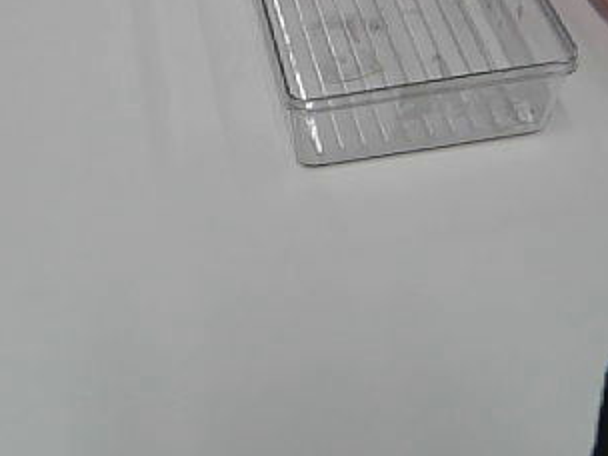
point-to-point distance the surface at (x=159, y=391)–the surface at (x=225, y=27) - 227 millimetres
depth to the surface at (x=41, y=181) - 470 millimetres
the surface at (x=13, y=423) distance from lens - 391 millimetres
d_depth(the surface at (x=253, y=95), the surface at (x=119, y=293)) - 78 millimetres
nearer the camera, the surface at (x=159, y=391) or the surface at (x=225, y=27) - the surface at (x=159, y=391)
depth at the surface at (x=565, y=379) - 408 millimetres
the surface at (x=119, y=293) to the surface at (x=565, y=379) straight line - 187 millimetres
